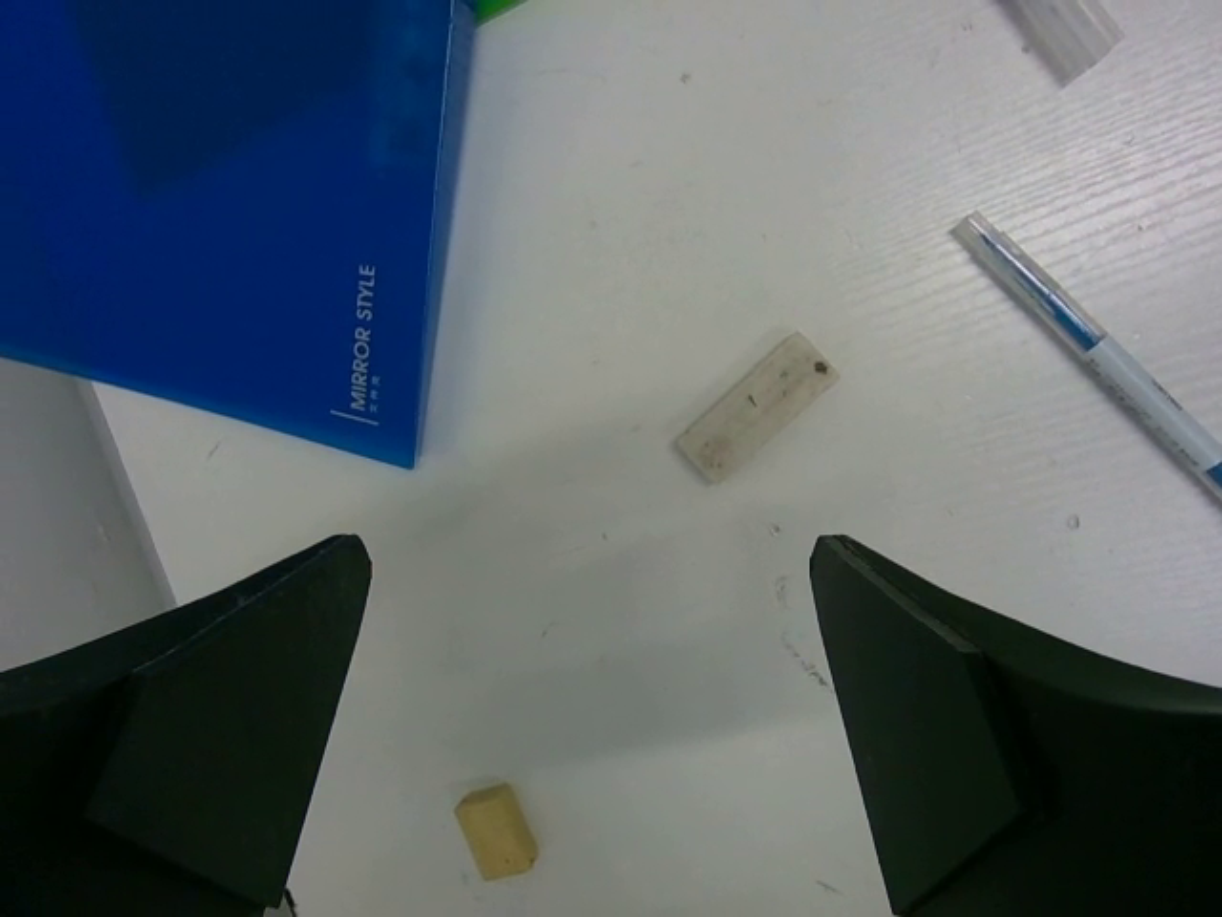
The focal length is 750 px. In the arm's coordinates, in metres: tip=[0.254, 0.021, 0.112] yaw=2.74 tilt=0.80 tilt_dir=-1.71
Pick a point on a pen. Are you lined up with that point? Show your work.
Pen: at (1117, 371)
Where the gripper would land, going straight down: (687, 476)
Error right in the picture: about 0.130 m
Error up in the picture: about 0.034 m
Picture right, in the arm's axes = (cos(yaw), sin(yaw)) = (cos(2.74), sin(2.74)) = (-0.920, 0.391)
Picture up, in the arm's axes = (-sin(yaw), cos(yaw)) = (-0.391, -0.920)
Move = error right * picture right + error up * picture up = 0.130 * (-0.920, 0.391) + 0.034 * (-0.391, -0.920) = (-0.133, 0.020) m
Goal = tip + move = (0.254, 0.021) + (-0.133, 0.020) = (0.121, 0.041) m
Length of the move = sqrt((-0.133)^2 + 0.020^2) = 0.134 m
Lined up (within 0.02 m)? 0.134 >= 0.02, so no
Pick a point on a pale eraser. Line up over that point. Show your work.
Pale eraser: at (795, 373)
Where the gripper would land, going straight down: (687, 476)
Error right in the picture: about 0.036 m
Error up in the picture: about 0.035 m
Picture right, in the arm's axes = (cos(yaw), sin(yaw)) = (cos(2.74), sin(2.74)) = (-0.920, 0.391)
Picture up, in the arm's axes = (-sin(yaw), cos(yaw)) = (-0.391, -0.920)
Move = error right * picture right + error up * picture up = 0.036 * (-0.920, 0.391) + 0.035 * (-0.391, -0.920) = (-0.047, -0.018) m
Goal = tip + move = (0.254, 0.021) + (-0.047, -0.018) = (0.207, 0.003) m
Length of the move = sqrt((-0.047)^2 + (-0.018)^2) = 0.050 m
Lined up to begin with (within 0.02 m)? 0.050 >= 0.02, so no
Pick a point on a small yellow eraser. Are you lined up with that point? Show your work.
Small yellow eraser: at (493, 826)
Where the gripper would land, going straight down: (687, 476)
Error right in the picture: about -0.075 m
Error up in the picture: about -0.141 m
Picture right, in the arm's axes = (cos(yaw), sin(yaw)) = (cos(2.74), sin(2.74)) = (-0.920, 0.391)
Picture up, in the arm's axes = (-sin(yaw), cos(yaw)) = (-0.391, -0.920)
Move = error right * picture right + error up * picture up = -0.075 * (-0.920, 0.391) + (-0.141) * (-0.391, -0.920) = (0.124, 0.100) m
Goal = tip + move = (0.254, 0.021) + (0.124, 0.100) = (0.378, 0.121) m
Length of the move = sqrt(0.124^2 + 0.100^2) = 0.159 m
Lined up (within 0.02 m)? 0.159 >= 0.02, so no
